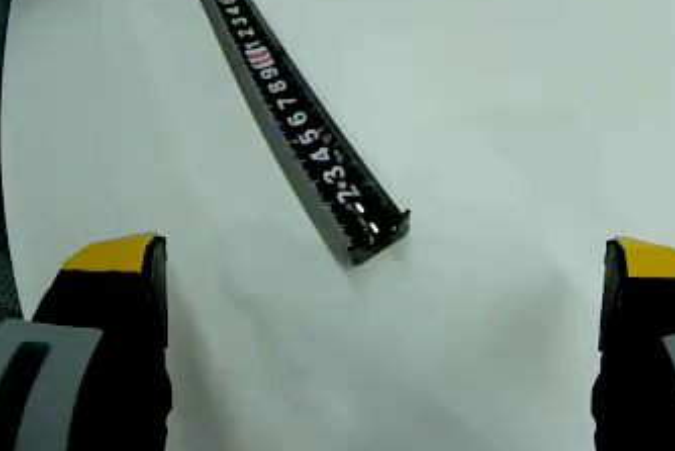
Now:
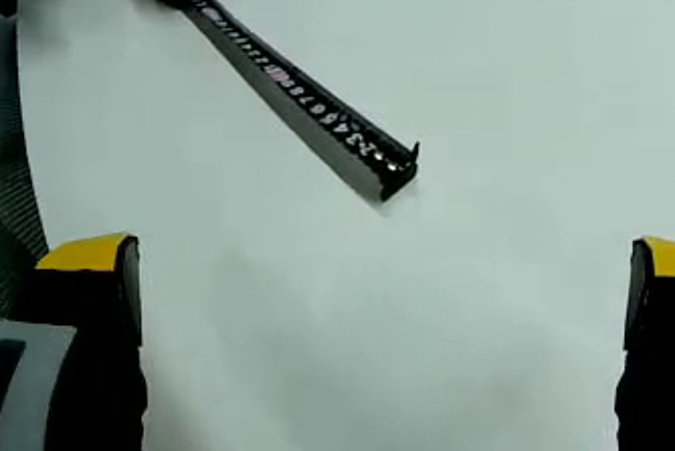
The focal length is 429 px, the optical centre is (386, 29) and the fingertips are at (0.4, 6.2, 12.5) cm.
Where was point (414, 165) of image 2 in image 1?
[401, 225]
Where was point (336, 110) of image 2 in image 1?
[319, 125]
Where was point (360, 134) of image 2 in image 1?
[342, 169]
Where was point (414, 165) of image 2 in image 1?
[401, 225]
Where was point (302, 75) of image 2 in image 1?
[287, 64]
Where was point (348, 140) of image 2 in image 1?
[325, 175]
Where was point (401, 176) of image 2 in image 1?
[385, 239]
